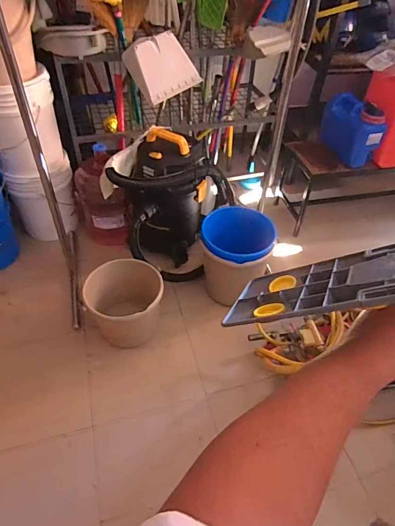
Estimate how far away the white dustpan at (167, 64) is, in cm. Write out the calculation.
Edge pixels: (140, 37), (176, 96)
True size ≈ 27.7 cm
Size in pixels = √((176 - 140)² + (96 - 37)²) = 69 px
Focal length ≈ 370 px
Distance from the camera = focal length · true size / size in pixels = 370 · 27.7 / 69 = 148.5 cm
